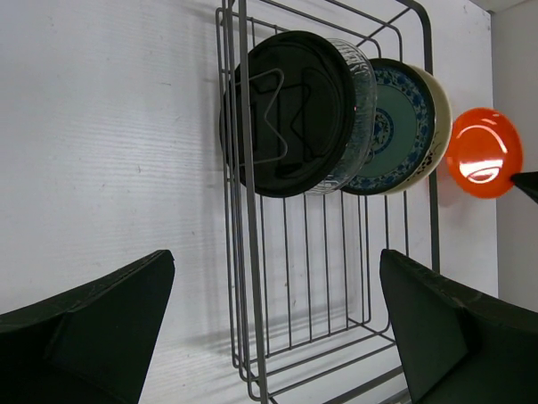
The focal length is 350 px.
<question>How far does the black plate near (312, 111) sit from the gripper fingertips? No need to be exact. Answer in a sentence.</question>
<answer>Distance from the claw tips to the black plate near (312, 111) is estimated at 8 inches.</answer>
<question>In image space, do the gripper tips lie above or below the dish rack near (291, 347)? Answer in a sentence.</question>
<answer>In the photo, the gripper tips are above the dish rack near (291, 347).</answer>
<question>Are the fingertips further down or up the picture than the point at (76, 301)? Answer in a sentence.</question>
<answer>In the picture, the fingertips appear further up.</answer>
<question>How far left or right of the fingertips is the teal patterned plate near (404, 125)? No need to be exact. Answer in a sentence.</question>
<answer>With respect to the gripper tips, the lateral displacement of the teal patterned plate near (404, 125) is 5 inches to the right.</answer>
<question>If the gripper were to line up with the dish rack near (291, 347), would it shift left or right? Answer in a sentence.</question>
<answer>In this image, the dish rack near (291, 347) sits on the gripper's right.</answer>
